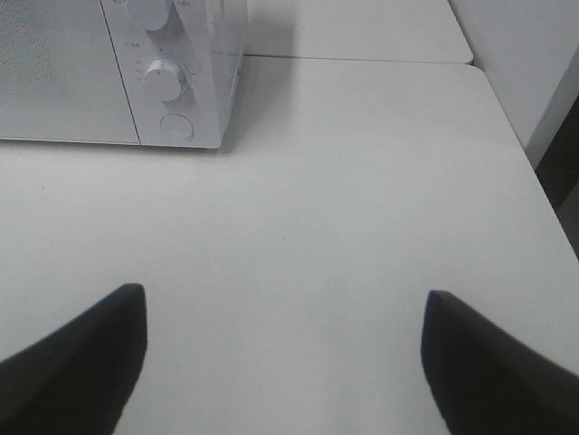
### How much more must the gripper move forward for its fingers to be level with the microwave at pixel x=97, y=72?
Roughly 37 centimetres.

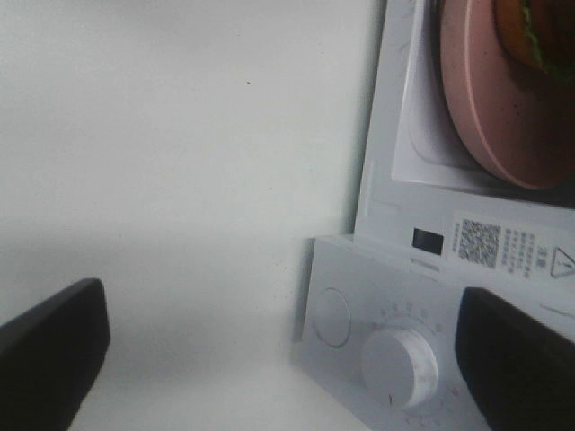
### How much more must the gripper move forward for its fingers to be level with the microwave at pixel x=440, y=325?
Roughly 8 centimetres.

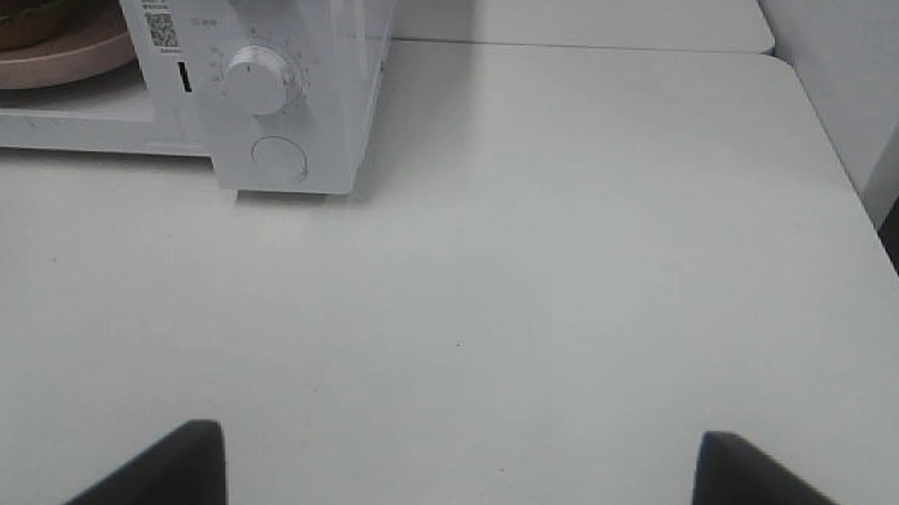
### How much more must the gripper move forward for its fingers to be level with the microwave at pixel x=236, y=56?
Roughly 36 centimetres.

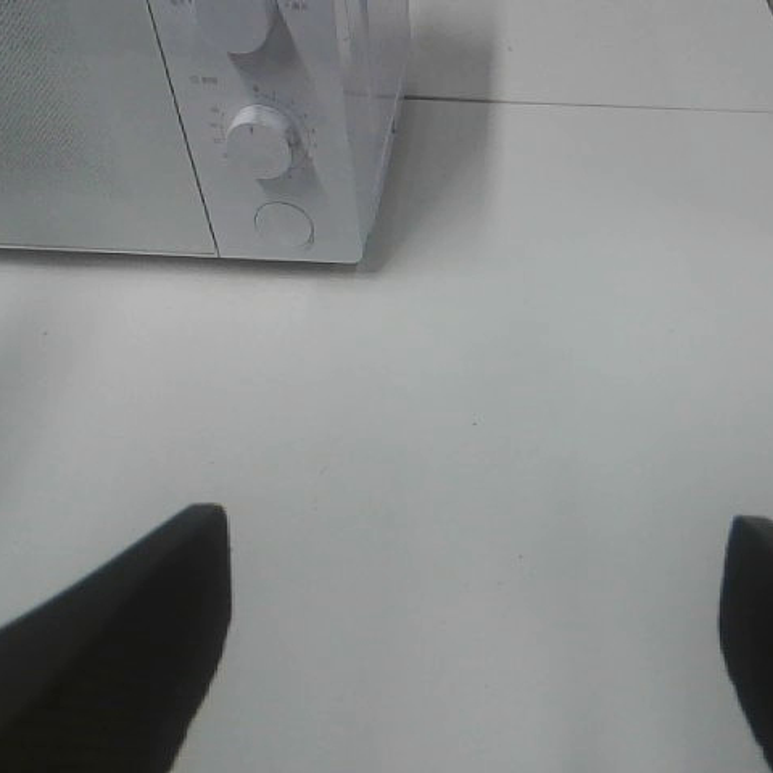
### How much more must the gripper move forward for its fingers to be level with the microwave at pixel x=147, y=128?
Roughly 37 centimetres.

